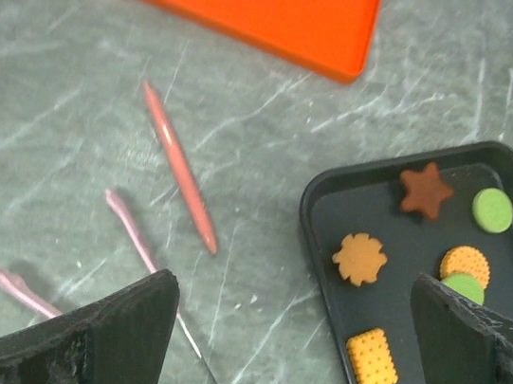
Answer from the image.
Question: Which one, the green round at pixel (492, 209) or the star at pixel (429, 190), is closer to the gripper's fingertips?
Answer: star

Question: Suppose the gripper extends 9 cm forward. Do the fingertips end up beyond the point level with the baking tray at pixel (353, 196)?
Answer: no

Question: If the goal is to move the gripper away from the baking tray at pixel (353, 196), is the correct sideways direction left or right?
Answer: left

